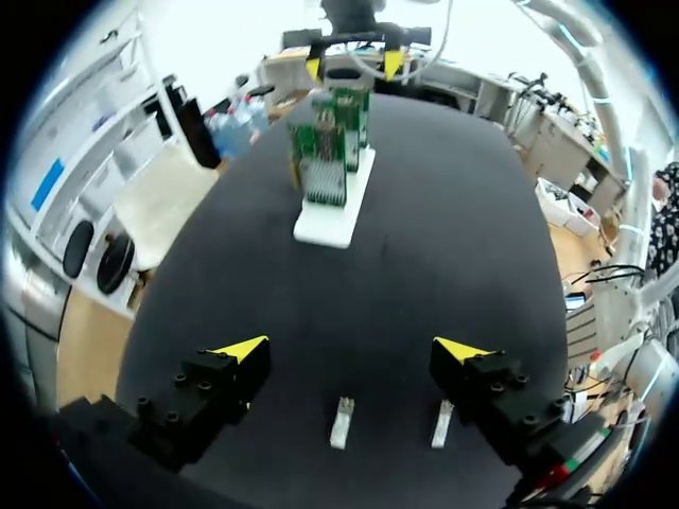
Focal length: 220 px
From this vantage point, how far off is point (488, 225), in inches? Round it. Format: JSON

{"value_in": 12}

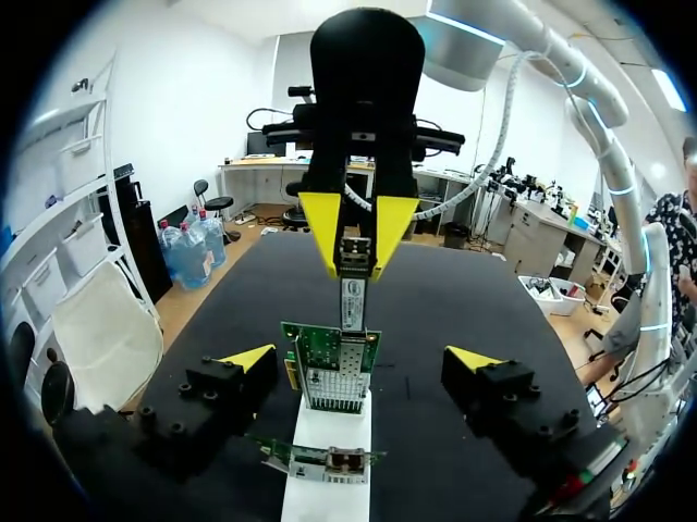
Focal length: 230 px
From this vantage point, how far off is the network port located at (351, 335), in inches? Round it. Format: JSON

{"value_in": 5}

